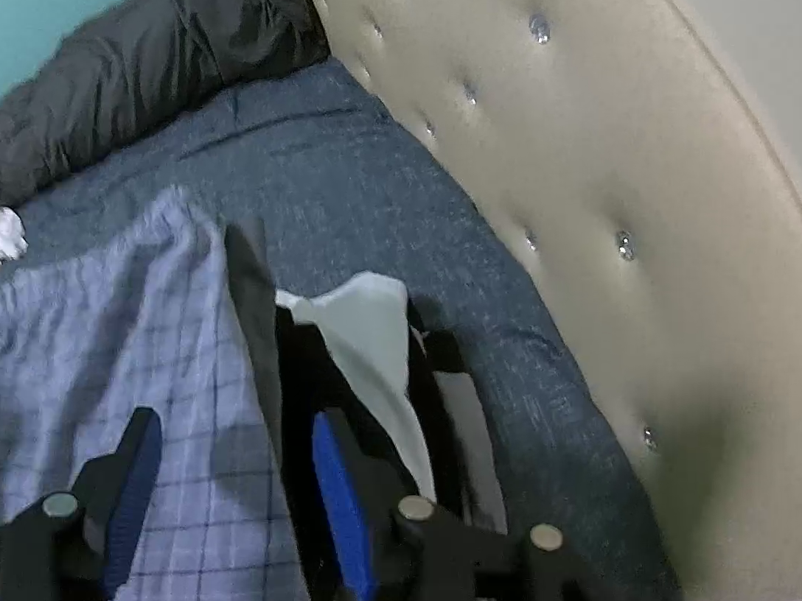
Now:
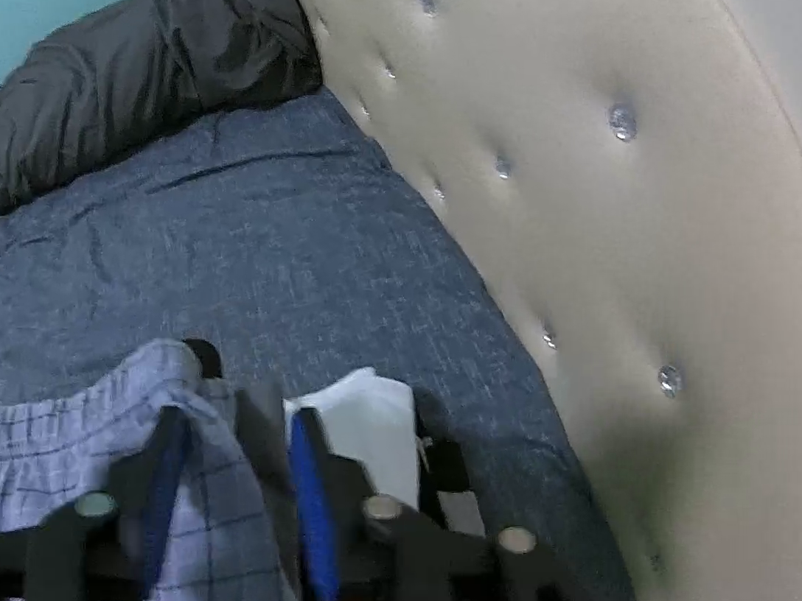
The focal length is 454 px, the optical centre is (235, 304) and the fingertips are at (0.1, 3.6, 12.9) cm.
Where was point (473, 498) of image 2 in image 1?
[470, 381]
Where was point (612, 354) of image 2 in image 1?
[579, 239]
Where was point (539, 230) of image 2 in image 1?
[505, 143]
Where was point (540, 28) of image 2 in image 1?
out of view
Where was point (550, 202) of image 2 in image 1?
[507, 114]
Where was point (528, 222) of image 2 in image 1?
[495, 138]
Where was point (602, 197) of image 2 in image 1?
[541, 98]
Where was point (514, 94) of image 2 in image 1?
[465, 30]
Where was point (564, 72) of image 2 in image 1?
[494, 1]
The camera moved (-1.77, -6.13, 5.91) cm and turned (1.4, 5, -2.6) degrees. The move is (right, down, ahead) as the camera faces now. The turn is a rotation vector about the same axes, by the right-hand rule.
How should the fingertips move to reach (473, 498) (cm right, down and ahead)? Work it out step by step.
In image 1: (470, 381)
Lens distortion: too large to triangulate
Depth by eye ≈ 26.3 cm
Right of the camera ≈ 16.5 cm
Down from the camera ≈ 13.5 cm
From the fingertips = (right, down, depth) - fingertips = (16.5, 13.5, 26.3) - (0.1, 3.6, 12.9) = (16.4, 9.9, 13.4) cm
Between the fingers? no
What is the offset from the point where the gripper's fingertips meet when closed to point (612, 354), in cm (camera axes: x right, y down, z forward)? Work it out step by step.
In image 1: (579, 239)
Lens distortion: too large to triangulate
Depth by eye ≈ 20.6 cm
Right of the camera ≈ 23.3 cm
Down from the camera ≈ 3.1 cm
From the fingertips = (right, down, depth) - fingertips = (23.3, 3.1, 20.6) - (0.1, 3.6, 12.9) = (23.2, -0.5, 7.7) cm
Between the fingers? no
